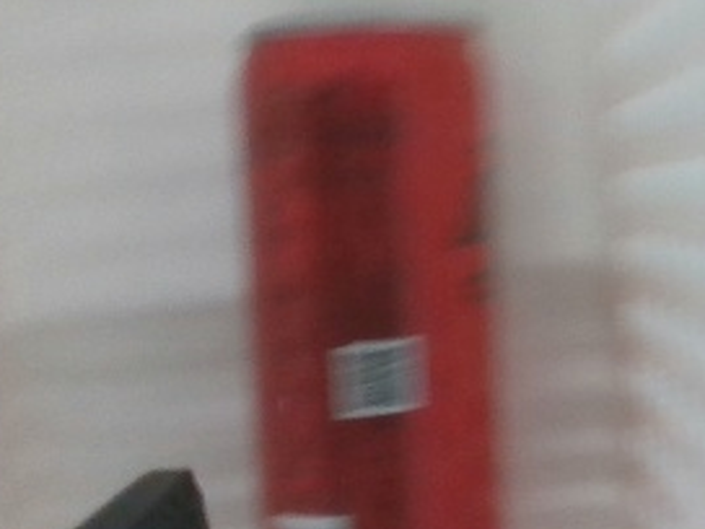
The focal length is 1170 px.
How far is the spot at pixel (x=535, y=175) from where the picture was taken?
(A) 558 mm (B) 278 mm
B
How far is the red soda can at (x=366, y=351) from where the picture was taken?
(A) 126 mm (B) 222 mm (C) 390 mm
B
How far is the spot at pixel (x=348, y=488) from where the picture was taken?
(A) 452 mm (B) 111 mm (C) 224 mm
C
